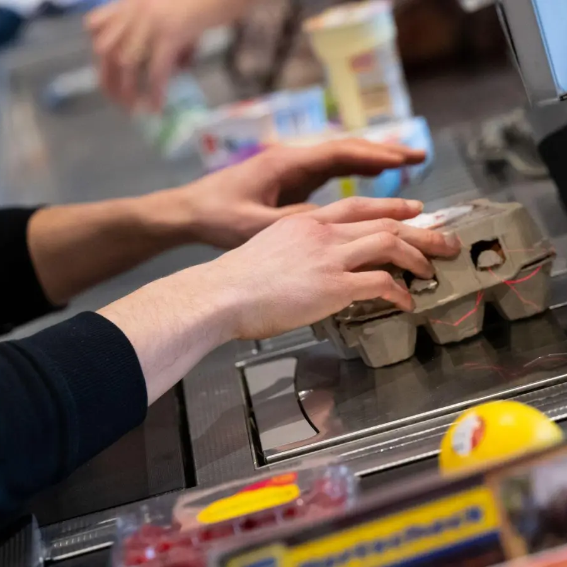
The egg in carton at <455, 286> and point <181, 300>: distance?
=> 17.8cm
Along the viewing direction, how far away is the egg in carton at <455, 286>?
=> 100.6cm
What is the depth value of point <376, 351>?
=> 102.2cm
